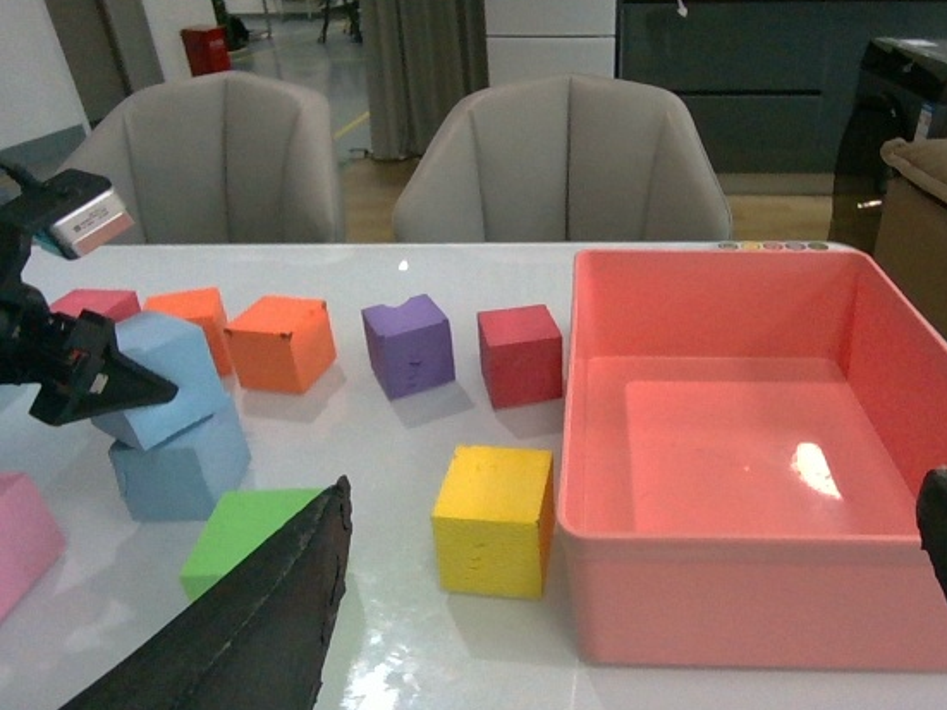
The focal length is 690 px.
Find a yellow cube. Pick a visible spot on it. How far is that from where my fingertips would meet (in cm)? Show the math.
Where the fingertips would meet: at (604, 493), depth ≈ 10.0 cm
Yellow cube: at (495, 520), depth ≈ 37.0 cm
Ahead = object depth − fingertip depth = 37.0 − 10.0 = 27.0 cm
Right of the fingertips ≈ -3.8 cm
Down from the fingertips ≈ 7.5 cm
Distance = √(ahead² + right² + down²) = √(27.0² + (-3.8)² + 7.5²) = 28.3 cm
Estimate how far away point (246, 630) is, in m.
0.07
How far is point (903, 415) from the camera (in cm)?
48.6
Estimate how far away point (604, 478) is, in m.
0.49
